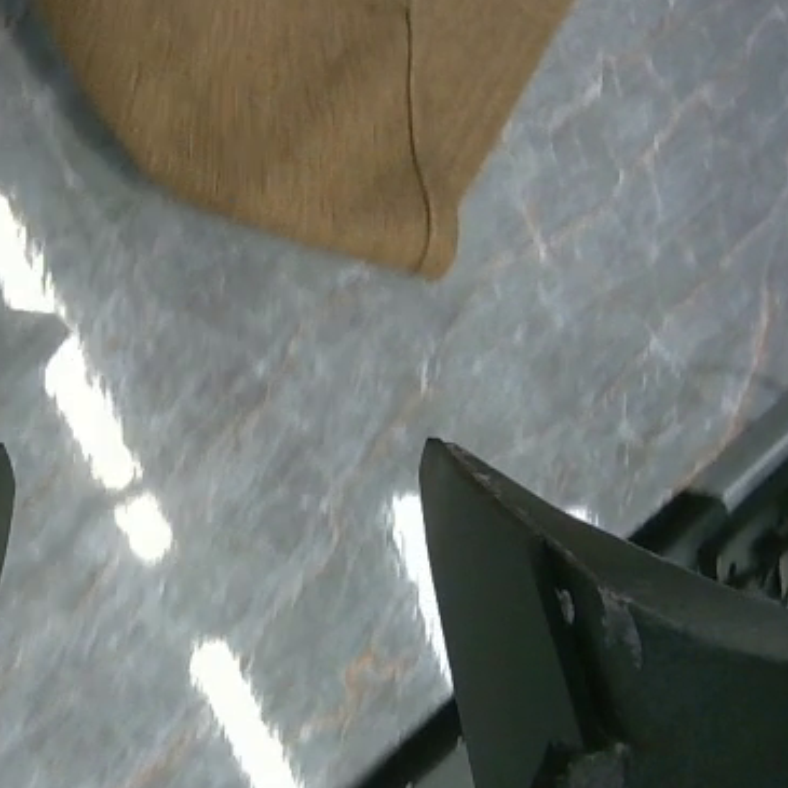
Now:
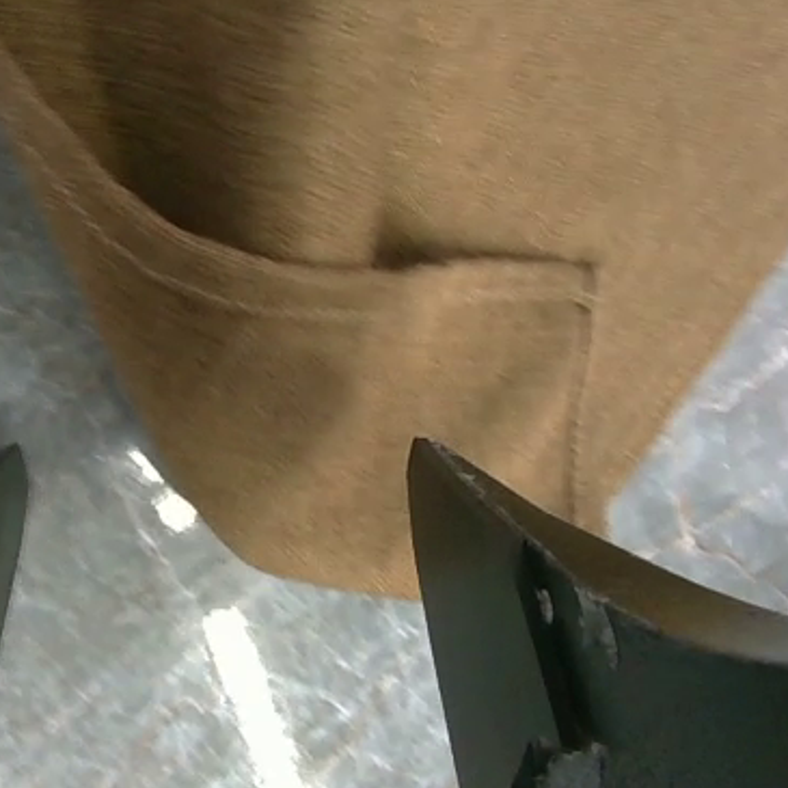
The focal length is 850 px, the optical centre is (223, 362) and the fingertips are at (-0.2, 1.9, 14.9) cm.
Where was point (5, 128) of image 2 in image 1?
out of view
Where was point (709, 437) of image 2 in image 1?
[541, 153]
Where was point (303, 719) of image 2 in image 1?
[224, 369]
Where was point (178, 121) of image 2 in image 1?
out of view
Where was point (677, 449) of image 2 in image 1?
[514, 159]
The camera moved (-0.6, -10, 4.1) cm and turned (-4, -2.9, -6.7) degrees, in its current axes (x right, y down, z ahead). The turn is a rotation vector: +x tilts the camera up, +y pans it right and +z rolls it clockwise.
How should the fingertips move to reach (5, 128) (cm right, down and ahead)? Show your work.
Same point in image 1: out of view, so can't triangulate
Depth by eye ~ 13.4 cm
Right of the camera = (x - centre x) * depth / focal length = (5 - 223) * 13.4 / 850 = -3.4 cm
Down from the camera = (y - centre y) * depth / focal length = (128 - 362) * 13.4 / 850 = -3.7 cm
From the fingertips = (right, down, depth) - fingertips = (-3.4, -3.7, 13.4) - (-0.2, 1.9, 14.9) = (-3.2, -5.6, -1.5) cm
Would closing now pinch that exact spot? no
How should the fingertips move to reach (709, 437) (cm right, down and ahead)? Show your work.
Same point in image 1: (541, 153)
Lens distortion: small
With the camera's turn undone = (541, 153) rotated by (4, 2.9, 6.7) degrees = (624, 127)
Disparity in y = 127 - 437 = -310 px
Pixels from centre = 127 - 362 = -235 px
Depth = (focal length * move down - pixels from centre * move ahead) / disparity = (850 * (-10) - (-235) * 4.1) / (-310) = (-8500 - (-963.5)) / (-310) = -7536.5 / (-310) = 24.3 cm
Right of the camera = (x - centre x) * depth / focal length = (709 - 223) * 24.3 / 850 = 13.9 cm
Down from the camera = (y - centre y) * depth / focal length = (437 - 362) * 24.3 / 850 = 2.1 cm
From the fingertips = (right, down, depth) - fingertips = (13.9, 2.1, 24.3) - (-0.2, 1.9, 14.9) = (14.1, 0.2, 9.4) cm
Would closing now pinch that exact spot? no
